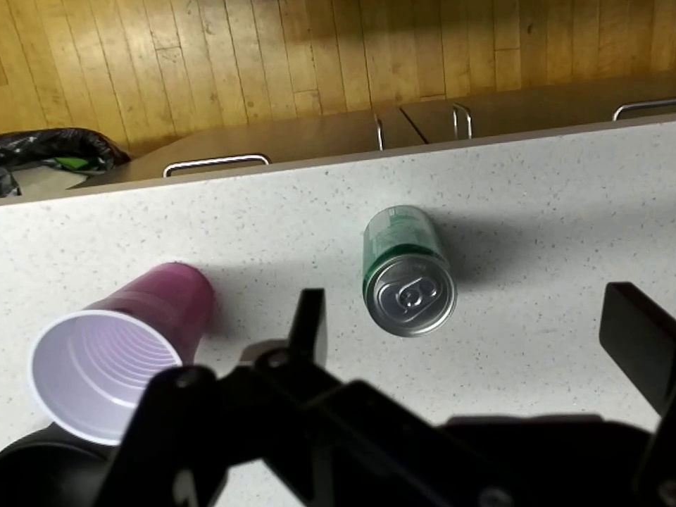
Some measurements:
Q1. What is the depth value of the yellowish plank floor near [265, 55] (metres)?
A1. 1.208 metres or so.

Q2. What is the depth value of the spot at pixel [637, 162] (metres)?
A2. 0.367 metres or so.

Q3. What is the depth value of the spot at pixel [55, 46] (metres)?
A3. 1.212 metres or so.

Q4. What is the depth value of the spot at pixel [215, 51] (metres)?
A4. 1.207 metres or so.

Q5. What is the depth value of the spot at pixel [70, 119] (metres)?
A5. 1.271 metres or so.

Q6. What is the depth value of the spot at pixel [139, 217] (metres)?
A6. 0.396 metres or so.

